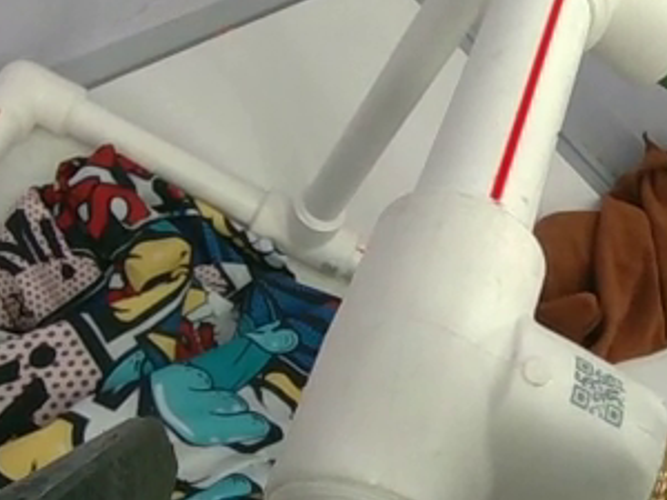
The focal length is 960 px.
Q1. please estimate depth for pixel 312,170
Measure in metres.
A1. 0.691 m

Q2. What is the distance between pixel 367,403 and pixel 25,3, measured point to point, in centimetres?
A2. 52.0 cm

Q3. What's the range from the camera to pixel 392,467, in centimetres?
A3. 14.2 cm

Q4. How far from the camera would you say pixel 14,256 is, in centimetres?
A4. 51.7 cm

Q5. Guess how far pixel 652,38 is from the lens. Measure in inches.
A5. 9.9 in

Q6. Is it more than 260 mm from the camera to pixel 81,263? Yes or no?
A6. Yes

